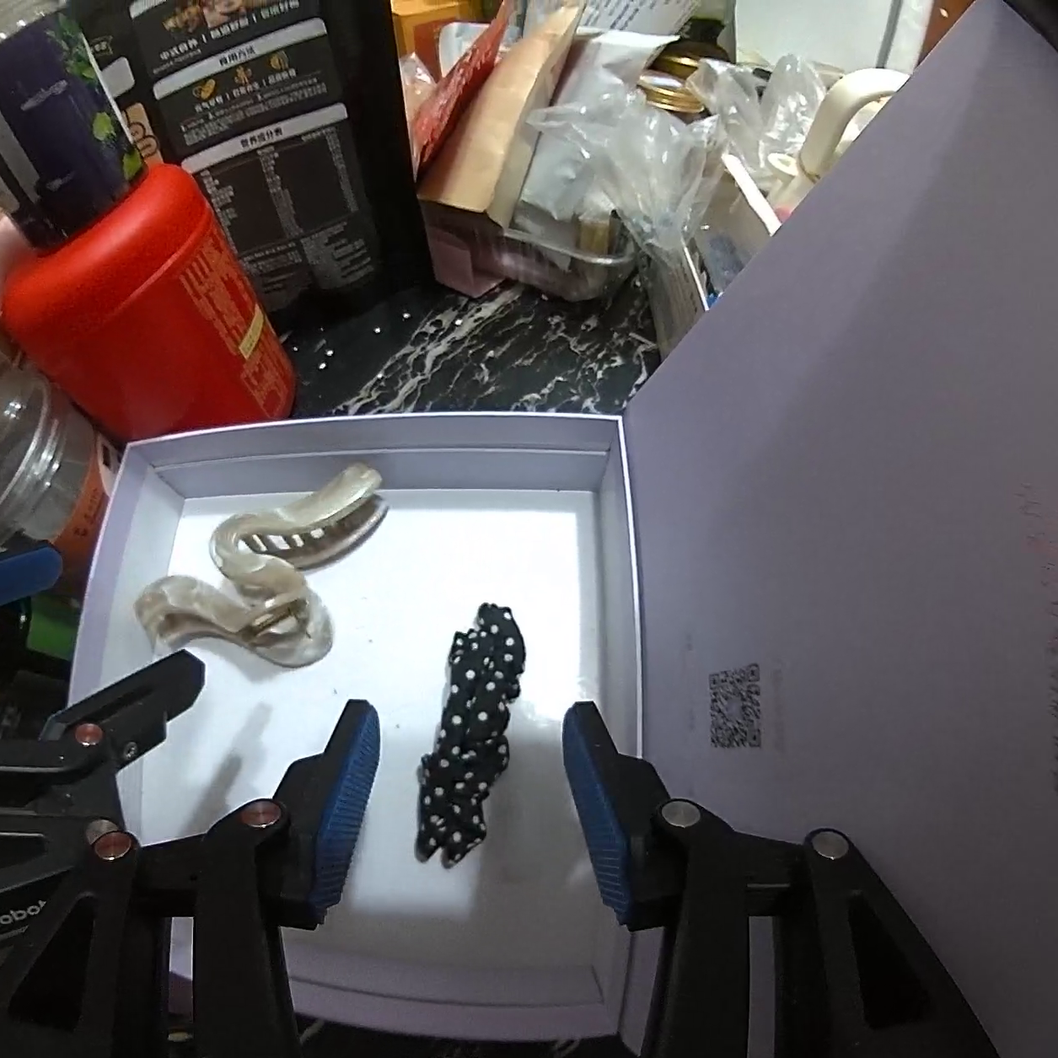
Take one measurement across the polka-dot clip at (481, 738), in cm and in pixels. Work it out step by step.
True size ~ 2.7 cm
Opposite edges: (438, 727), (509, 746)
Size in the image = sqrt((509 - 438)**2 + (746 - 727)**2) = 73 px
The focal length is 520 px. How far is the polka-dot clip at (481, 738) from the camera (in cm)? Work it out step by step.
Depth = focal length * true size / size in the image = 520 * 2.7 / 73 = 19.2 cm
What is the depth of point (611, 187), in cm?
18.2
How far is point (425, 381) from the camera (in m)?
0.254
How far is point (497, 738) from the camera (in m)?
0.181
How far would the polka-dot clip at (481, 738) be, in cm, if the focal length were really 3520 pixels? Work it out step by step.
Depth = focal length * true size / size in the image = 3520 * 2.7 / 73 = 130.2 cm
